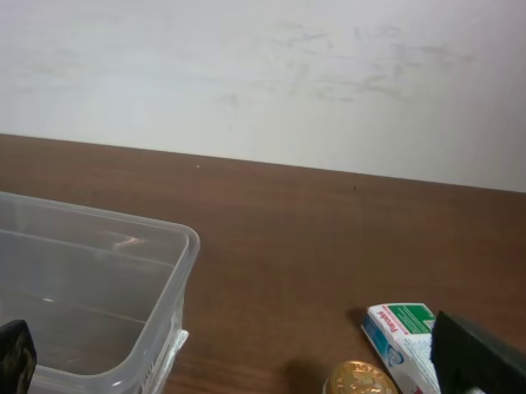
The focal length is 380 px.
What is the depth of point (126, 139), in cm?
65.2
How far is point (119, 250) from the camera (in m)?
0.286
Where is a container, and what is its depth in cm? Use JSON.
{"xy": [4, 256], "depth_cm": 32.0}
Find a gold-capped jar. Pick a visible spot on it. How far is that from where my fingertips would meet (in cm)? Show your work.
Where the fingertips would meet: at (216, 340), depth ≈ 9.5 cm
Gold-capped jar: at (360, 392), depth ≈ 22.0 cm
Forward = object depth - fingertip depth = 22.0 - 9.5 = 12.5 cm
Right of the fingertips ≈ 8.3 cm
Down from the fingertips ≈ 7.6 cm
Straight-line distance = √(forward² + right² + down²) = √(12.5² + 8.3² + 7.6²) = 16.8 cm
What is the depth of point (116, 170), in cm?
57.4
